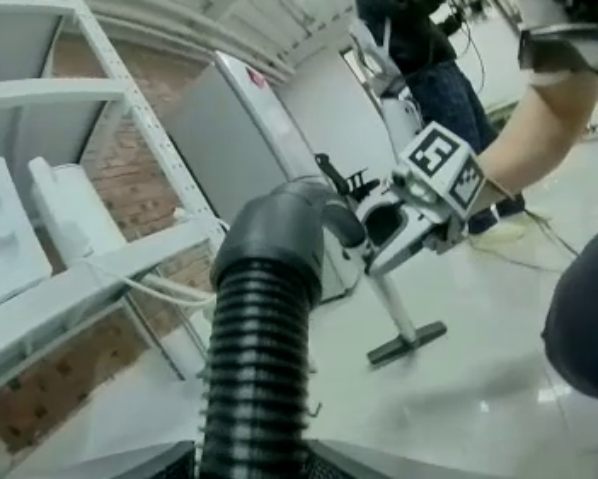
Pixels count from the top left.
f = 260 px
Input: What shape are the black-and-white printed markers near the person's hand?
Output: Square
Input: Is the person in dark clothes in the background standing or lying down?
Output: The person is standing.
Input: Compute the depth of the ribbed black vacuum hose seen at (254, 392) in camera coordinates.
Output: 86 millimeters
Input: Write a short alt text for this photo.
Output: A tilted view of a room with a black corrugated tube in front, a person's arm near a device with printed markers, and white shelving on the left.
